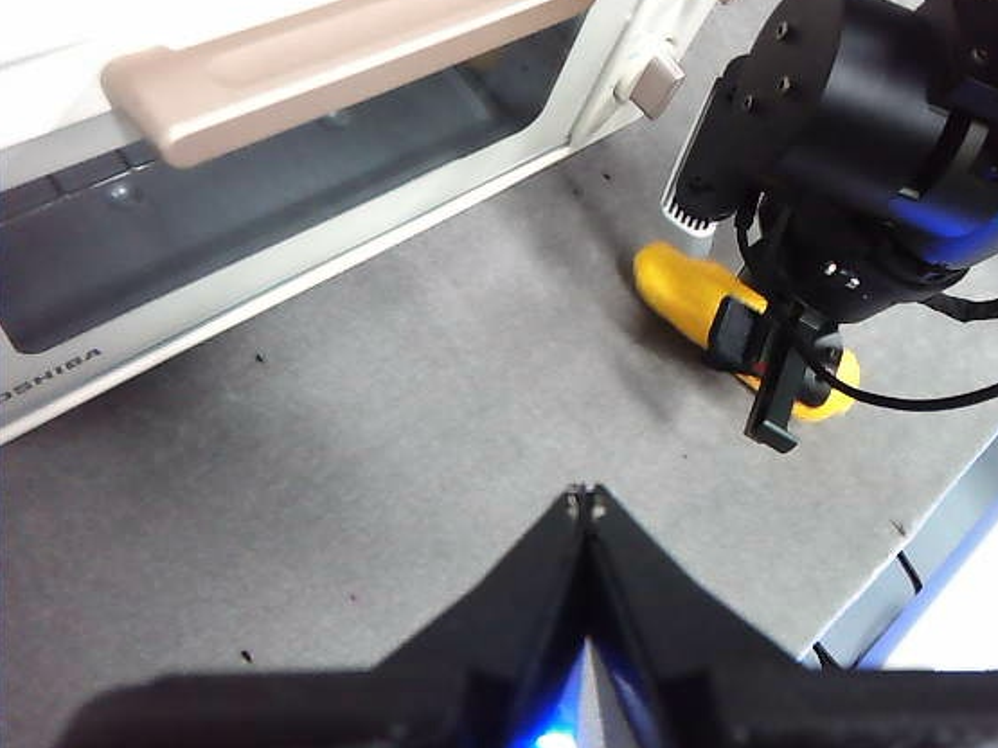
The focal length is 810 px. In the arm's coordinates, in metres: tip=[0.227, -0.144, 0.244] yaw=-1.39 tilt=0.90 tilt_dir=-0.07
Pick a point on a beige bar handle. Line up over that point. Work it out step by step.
Beige bar handle: pixel (205, 99)
Where the gripper would land: (410, 704)
Error right in the picture ≈ -0.077 m
Error up in the picture ≈ 0.102 m
Picture right, in the arm's axes = (cos(yaw), sin(yaw)) = (cos(-1.39), sin(-1.39)) = (0.180, -0.984)
Picture up, in the arm's axes = (-sin(yaw), cos(yaw)) = (0.984, 0.180)
Move = error right × picture right + error up × picture up = -0.077 × (0.180, -0.984) + 0.102 × (0.984, 0.180) = (0.087, 0.094) m
New position = tip + move = (0.227, -0.144) + (0.087, 0.094) = (0.314, -0.050) m
Distance to move = √(0.087² + 0.094²) = 0.128 m
Already lined up (within 0.02 m)? 0.128 ≥ 0.02, so no
